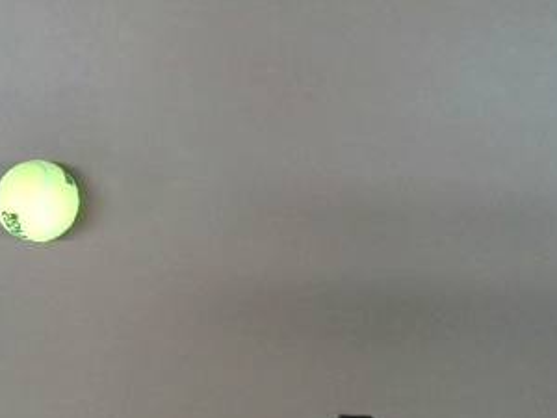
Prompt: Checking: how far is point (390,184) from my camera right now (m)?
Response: 0.652m

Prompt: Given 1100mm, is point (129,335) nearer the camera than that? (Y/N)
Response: Y

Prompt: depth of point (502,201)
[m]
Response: 0.669m

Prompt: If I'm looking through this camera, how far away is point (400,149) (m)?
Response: 0.649m

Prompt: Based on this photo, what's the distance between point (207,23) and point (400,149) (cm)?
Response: 20.0cm

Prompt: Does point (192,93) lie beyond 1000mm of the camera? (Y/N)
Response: N

